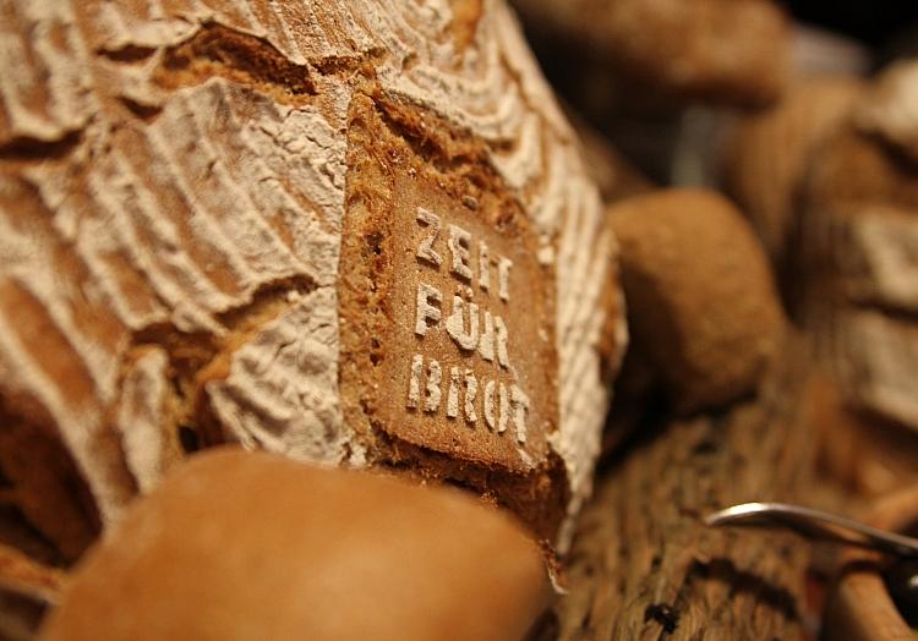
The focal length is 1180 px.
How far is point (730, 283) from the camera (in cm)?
37.1
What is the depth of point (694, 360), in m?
0.367
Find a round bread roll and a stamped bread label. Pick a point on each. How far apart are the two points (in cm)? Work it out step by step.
Round bread roll: pixel (697, 295), depth ~ 36.4 cm
Stamped bread label: pixel (455, 312), depth ~ 27.3 cm
Offset across the image ~ 7.4 cm
Depth offset = 36.4 - 27.3 = 9.1 cm
Total distance = sqrt(offset across the image**2 + depth offset**2) = sqrt(7.4**2 + 9.1**2) = 11.7 cm
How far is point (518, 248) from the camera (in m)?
0.299
